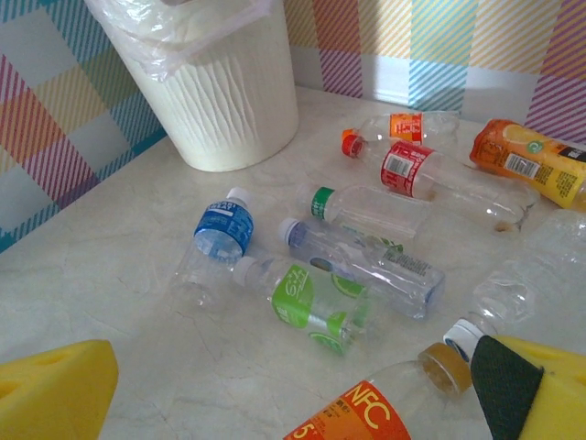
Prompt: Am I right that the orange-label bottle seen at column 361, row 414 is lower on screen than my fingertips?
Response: yes

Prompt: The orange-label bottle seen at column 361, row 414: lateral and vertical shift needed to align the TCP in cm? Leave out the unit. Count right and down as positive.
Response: +4.9, +15.9

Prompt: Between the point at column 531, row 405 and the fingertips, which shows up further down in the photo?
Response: the point at column 531, row 405

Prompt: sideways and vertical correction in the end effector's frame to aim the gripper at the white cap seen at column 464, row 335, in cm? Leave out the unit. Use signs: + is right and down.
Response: +14.3, +14.2

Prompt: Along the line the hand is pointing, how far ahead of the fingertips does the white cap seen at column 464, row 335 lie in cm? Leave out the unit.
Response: 15.6

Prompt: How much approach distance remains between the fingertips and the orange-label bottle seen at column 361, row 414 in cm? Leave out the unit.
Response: 9.7

